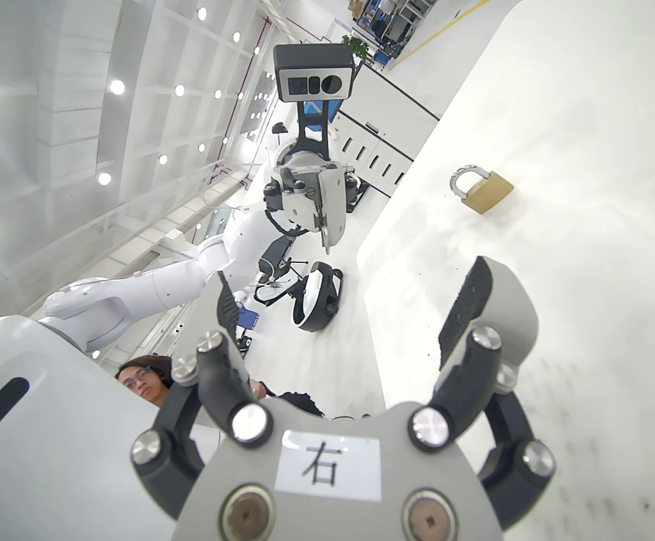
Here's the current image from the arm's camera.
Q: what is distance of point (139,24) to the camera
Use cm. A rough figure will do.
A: 265 cm
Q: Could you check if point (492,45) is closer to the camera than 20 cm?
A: Nope
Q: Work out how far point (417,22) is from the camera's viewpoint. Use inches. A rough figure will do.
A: 174 in
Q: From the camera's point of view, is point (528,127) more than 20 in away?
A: Nope
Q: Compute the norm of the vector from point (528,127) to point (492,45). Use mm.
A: 283 mm
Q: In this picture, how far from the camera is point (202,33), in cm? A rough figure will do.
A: 362 cm
